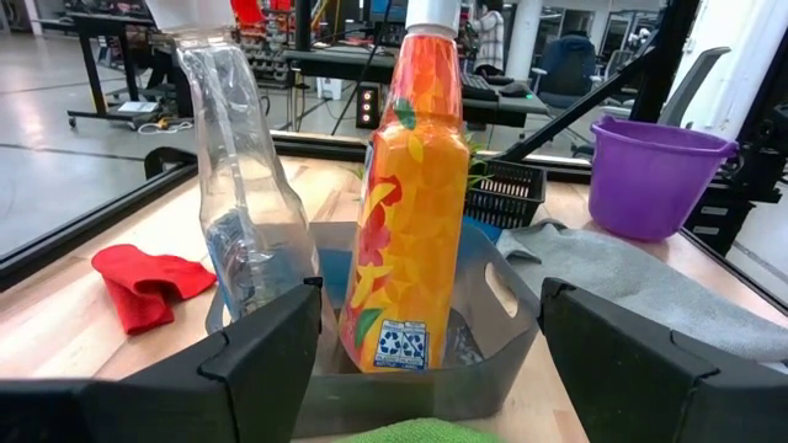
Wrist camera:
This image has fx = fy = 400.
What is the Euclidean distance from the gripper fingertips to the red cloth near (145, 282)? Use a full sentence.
The gap between the jaw tips and the red cloth near (145, 282) is about 295 millimeters.
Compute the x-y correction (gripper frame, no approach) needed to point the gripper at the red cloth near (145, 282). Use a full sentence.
In the gripper's own frame, pointing the fingers straight at the red cloth near (145, 282) calls for a shift of 211 millimeters to the left and 94 millimeters down.
